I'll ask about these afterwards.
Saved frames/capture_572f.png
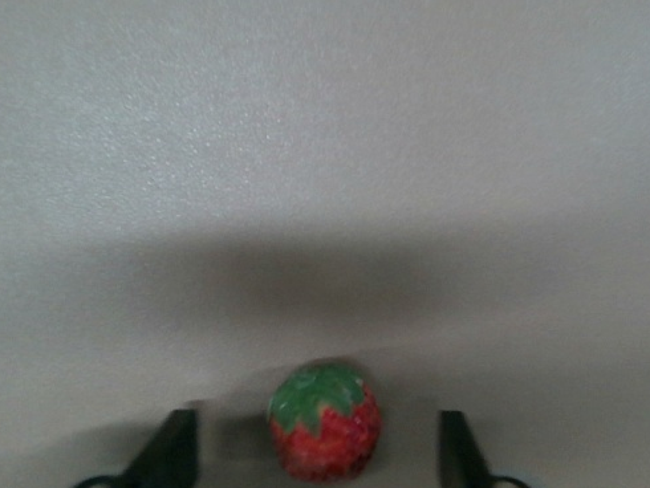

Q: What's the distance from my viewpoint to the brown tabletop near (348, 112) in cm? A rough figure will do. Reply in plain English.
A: I'd estimate 16 cm.
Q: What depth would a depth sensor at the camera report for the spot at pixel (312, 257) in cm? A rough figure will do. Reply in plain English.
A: Close to 16 cm.
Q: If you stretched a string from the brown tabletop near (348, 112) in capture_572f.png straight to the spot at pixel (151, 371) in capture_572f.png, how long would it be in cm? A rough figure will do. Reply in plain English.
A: roughly 10 cm
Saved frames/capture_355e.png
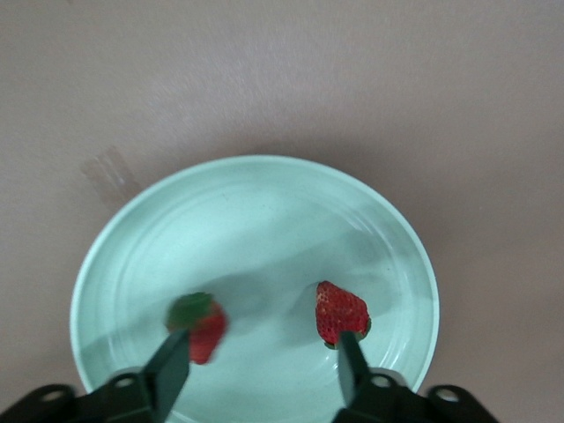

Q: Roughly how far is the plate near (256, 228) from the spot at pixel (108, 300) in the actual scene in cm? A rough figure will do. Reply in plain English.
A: Just about 9 cm.
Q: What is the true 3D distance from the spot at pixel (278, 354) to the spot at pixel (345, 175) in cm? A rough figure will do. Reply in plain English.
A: It's about 12 cm.
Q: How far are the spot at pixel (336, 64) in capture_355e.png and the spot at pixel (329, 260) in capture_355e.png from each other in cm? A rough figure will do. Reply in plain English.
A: It's about 11 cm.
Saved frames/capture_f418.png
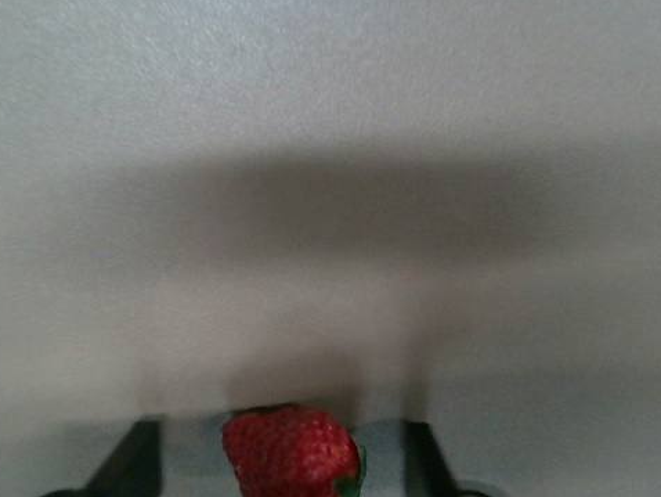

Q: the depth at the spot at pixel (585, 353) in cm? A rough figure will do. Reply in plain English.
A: 14 cm or so.
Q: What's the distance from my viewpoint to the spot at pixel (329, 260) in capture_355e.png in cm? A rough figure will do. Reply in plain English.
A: Somewhere near 20 cm.
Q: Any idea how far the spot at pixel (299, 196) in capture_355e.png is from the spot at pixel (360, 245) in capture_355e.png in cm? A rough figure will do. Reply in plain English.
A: The distance is about 5 cm.
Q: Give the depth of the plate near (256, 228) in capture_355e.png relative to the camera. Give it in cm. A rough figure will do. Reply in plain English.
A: About 19 cm from the camera.
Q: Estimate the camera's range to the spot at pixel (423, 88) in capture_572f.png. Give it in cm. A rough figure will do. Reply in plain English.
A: 16 cm or so.
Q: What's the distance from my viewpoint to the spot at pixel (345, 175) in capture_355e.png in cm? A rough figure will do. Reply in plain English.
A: I'd estimate 17 cm.
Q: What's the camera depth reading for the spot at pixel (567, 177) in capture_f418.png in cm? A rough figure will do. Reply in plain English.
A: About 13 cm from the camera.
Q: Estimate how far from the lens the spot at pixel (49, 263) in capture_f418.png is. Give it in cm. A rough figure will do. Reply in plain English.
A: Approximately 13 cm.
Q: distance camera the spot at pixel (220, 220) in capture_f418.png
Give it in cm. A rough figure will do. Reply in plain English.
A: Approximately 13 cm.
